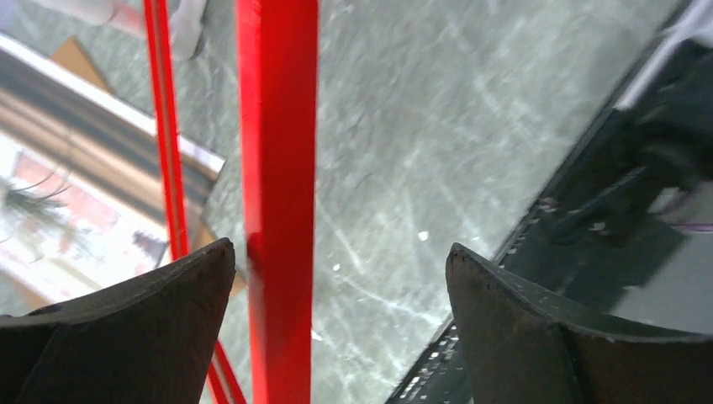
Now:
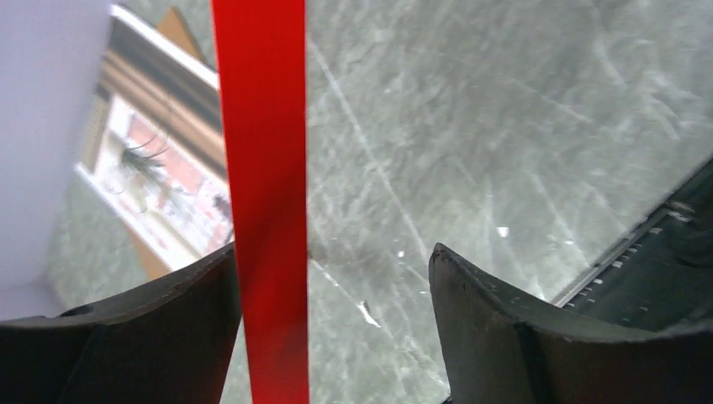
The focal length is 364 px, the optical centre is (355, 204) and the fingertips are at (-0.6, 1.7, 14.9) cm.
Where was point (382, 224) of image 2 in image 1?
[316, 242]
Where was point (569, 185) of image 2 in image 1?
[470, 192]
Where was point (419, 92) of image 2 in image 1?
[340, 120]
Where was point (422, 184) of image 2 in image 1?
[350, 201]
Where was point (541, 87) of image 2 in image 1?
[440, 113]
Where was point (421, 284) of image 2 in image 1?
[358, 293]
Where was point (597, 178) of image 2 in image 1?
[489, 184]
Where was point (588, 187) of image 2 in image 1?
[483, 192]
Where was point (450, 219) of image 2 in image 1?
[377, 230]
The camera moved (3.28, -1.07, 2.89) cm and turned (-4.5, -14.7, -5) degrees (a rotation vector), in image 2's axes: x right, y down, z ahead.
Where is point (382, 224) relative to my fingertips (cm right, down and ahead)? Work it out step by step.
In image 1: (316, 242)
Lens distortion: small
Without the rotation = (316, 242) rotated by (4.5, 14.7, 5) degrees = (408, 214)
Disparity in x = 408 − 382 = 26 px
Pixels from centre = 408 − 355 = 53 px
Depth = (focal length × move right − pixels from centre × move ahead) / disparity = (364 × 3.28 − 53 × 2.89) / 26 = (1193.92 − 153.17) / 26 = 1040.75 / 26 = 40.0 cm
Right of the camera = (x − centre x) × depth / focal length = (382 − 355) × 40.0 / 364 = 3.0 cm
Down from the camera = (y − centre y) × depth / focal length = (224 − 204) × 40.0 / 364 = 2.2 cm
Offset = (right, down, depth) − fingertips = (3.0, 2.2, 40.0) − (-0.6, 1.7, 14.9) = (3.6, 0.5, 25.1) cm
If I closed now, would that point be between the fingertips? no
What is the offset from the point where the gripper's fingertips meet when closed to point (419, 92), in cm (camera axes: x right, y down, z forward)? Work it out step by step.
In image 1: (340, 120)
Lens distortion: small
Without the rotation = (340, 120) rotated by (4.5, 14.7, 5) degrees = (444, 90)
Disparity in x = 444 − 419 = 25 px
Pixels from centre = 444 − 355 = 89 px
Depth = (focal length × move right − pixels from centre × move ahead) / disparity = (364 × 3.28 − 89 × 2.89) / 25 = (1193.92 − 257.21) / 25 = 936.71 / 25 = 37.5 cm
Right of the camera = (x − centre x) × depth / focal length = (419 − 355) × 37.5 / 364 = 6.6 cm
Down from the camera = (y − centre y) × depth / focal length = (92 − 204) × 37.5 / 364 = -11.5 cm
Offset = (right, down, depth) − fingertips = (6.6, -11.5, 37.5) − (-0.6, 1.7, 14.9) = (7.2, -13.2, 22.6) cm
If I closed now, would that point be between the fingertips? no
